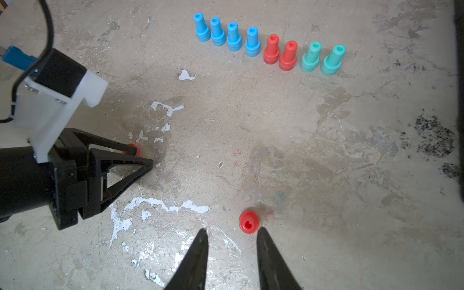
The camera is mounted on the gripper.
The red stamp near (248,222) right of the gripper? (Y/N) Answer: Y
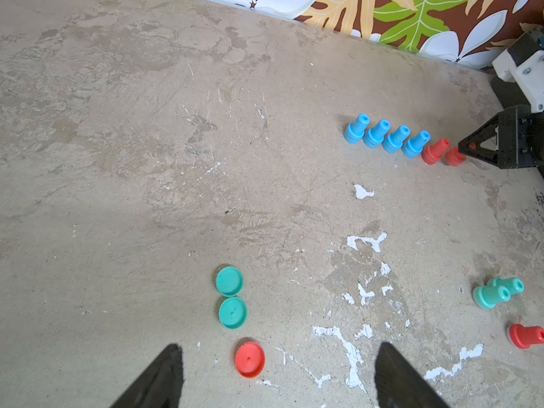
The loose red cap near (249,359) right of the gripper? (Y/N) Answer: N
